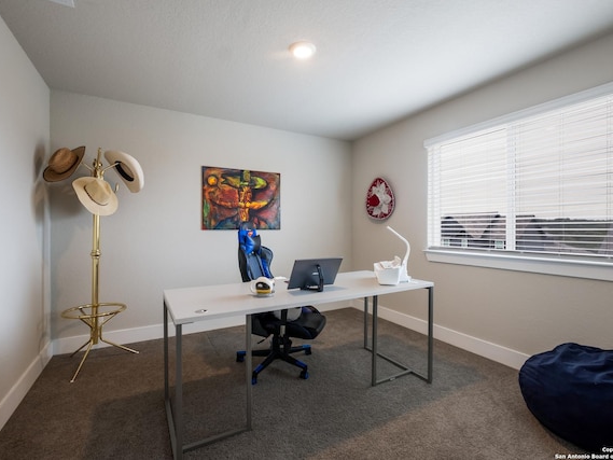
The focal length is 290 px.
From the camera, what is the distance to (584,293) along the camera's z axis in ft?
7.06

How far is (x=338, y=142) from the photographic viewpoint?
4.39m

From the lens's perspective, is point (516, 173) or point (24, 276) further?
point (516, 173)

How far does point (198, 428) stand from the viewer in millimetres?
1751

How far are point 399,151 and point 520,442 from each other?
293cm

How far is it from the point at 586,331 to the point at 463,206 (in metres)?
1.35

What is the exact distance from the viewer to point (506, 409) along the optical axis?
194 centimetres

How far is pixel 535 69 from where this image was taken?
2.39 meters

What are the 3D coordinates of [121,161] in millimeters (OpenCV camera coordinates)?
(-1657, -617, 2603)

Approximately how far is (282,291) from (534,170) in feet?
7.49

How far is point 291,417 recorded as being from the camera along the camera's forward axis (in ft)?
6.08

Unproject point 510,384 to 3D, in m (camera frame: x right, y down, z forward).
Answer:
(1.54, 1.17, 2.25)

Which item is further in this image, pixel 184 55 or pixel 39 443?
pixel 184 55

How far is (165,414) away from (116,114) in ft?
9.22

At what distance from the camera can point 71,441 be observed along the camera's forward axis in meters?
1.64

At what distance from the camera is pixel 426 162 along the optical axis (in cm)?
331

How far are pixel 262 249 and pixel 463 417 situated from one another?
1880 millimetres

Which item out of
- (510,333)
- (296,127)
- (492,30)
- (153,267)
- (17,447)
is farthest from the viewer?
(296,127)

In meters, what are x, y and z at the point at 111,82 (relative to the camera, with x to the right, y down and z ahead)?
(-1.75, -1.32, 2.61)

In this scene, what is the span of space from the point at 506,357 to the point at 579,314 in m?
0.67

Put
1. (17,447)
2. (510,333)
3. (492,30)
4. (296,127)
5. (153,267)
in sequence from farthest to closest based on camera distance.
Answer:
(296,127), (153,267), (510,333), (492,30), (17,447)

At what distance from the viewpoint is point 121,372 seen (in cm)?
243
